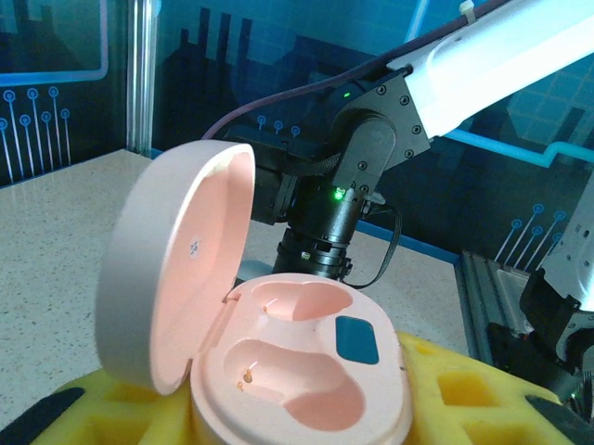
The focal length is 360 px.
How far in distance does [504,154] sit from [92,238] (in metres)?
0.66

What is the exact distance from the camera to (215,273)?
0.09m

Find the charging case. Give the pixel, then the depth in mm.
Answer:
(306, 371), 68 mm

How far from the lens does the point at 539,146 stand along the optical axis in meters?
0.59

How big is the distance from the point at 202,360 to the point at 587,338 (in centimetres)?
40.5

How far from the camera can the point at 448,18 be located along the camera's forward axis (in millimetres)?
561

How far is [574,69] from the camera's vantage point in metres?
0.54

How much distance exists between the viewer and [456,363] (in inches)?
2.80

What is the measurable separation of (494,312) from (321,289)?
54.8 centimetres

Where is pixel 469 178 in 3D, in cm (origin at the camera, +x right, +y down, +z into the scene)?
(30.9, -7.8, 64.5)

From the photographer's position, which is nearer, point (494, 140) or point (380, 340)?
point (380, 340)

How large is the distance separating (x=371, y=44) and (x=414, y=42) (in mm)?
380

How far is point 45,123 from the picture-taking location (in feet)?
1.96

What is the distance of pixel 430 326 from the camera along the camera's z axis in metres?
0.48

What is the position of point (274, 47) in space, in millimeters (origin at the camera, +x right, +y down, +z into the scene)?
(-41, -318, 657)

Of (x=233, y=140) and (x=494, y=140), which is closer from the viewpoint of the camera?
(x=233, y=140)

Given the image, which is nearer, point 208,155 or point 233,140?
point 208,155

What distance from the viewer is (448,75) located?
9.30 inches
